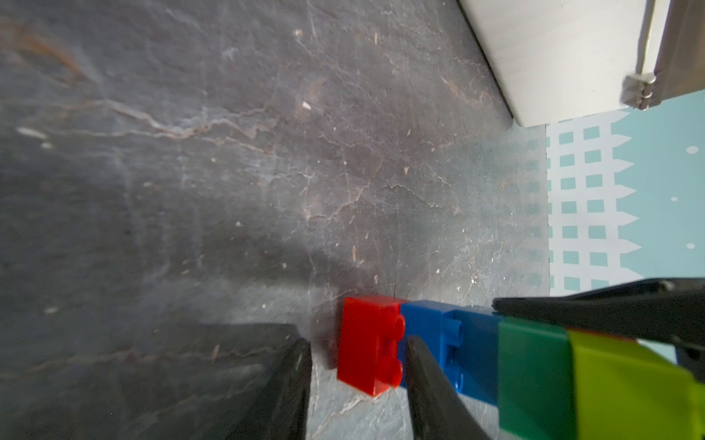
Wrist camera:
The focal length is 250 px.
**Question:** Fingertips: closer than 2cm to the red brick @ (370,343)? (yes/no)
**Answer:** yes

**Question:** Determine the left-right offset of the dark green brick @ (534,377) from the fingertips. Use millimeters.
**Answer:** right by 59

